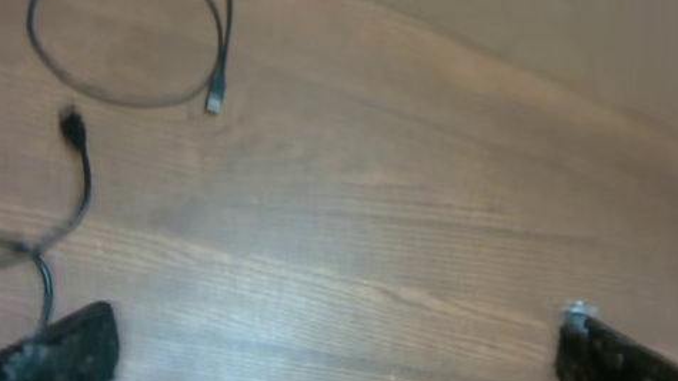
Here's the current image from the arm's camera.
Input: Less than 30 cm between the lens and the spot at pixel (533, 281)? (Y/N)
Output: N
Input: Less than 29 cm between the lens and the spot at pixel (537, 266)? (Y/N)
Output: N
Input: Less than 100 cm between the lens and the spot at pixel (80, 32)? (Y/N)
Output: Y
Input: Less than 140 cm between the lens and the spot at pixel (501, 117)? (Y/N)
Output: Y
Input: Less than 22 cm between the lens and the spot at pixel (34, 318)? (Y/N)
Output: N
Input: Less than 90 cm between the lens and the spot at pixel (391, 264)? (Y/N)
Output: Y
